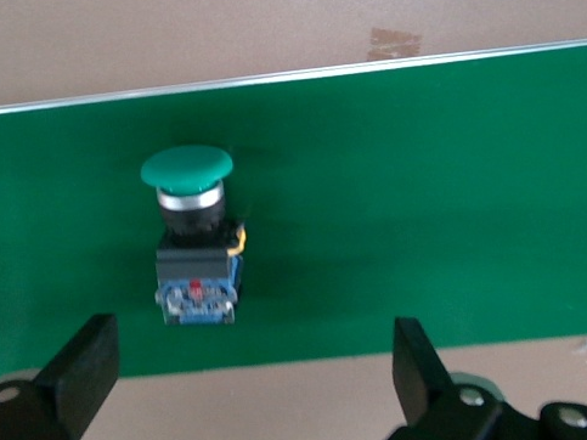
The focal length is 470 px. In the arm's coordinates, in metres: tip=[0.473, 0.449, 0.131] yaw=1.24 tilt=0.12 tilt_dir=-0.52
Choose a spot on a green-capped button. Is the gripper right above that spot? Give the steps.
Green-capped button: pixel (188, 169)
Going straight down, the gripper lands at: (270, 249)
Error right in the picture ~ -0.033 m
Error up in the picture ~ 0.045 m
Picture right, in the arm's axes = (cos(yaw), sin(yaw)) = (cos(1.24), sin(1.24)) = (0.325, 0.946)
Picture up, in the arm's axes = (-sin(yaw), cos(yaw)) = (-0.946, 0.325)
Move = error right * picture right + error up * picture up = -0.033 * (0.325, 0.946) + 0.045 * (-0.946, 0.325) = (-0.053, -0.017) m
Goal = tip + move = (0.473, 0.449) + (-0.053, -0.017) = (0.420, 0.432) m
Length of the move = sqrt((-0.053)**2 + (-0.017)**2) = 0.056 m
Lined up (within 0.02 m)? 0.056 >= 0.02, so no
